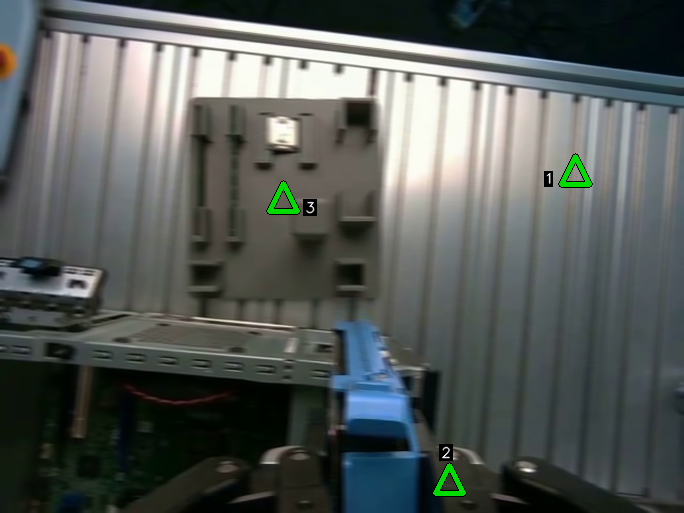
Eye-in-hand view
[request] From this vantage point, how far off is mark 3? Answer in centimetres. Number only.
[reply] 46
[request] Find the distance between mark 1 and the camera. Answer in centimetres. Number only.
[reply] 49
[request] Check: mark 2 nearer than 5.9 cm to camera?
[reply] No
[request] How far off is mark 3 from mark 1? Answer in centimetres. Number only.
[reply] 34
